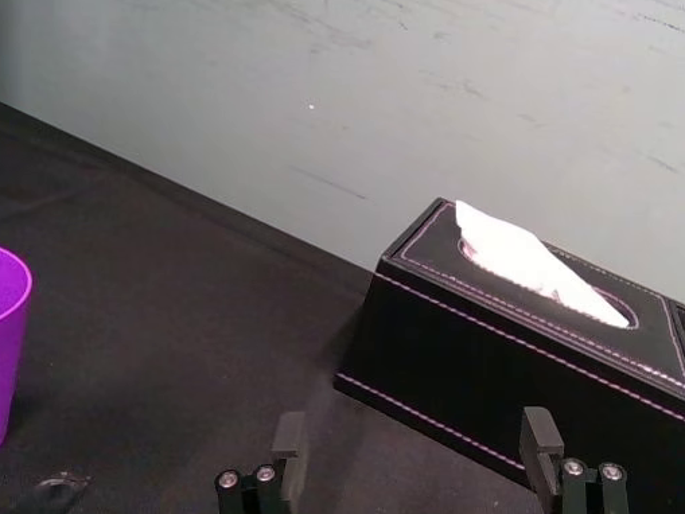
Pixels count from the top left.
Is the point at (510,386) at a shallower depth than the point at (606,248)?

Yes.

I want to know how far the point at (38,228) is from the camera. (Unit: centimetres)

38.2 centimetres.

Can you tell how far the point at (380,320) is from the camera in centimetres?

29.2 centimetres.

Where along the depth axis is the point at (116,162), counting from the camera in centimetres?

50.0 centimetres.

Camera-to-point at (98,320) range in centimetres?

32.0 centimetres.

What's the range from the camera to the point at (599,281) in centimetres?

33.1 centimetres.

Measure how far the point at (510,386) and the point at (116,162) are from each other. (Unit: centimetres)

40.4 centimetres.

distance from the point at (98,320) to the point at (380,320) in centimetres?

16.6 centimetres.

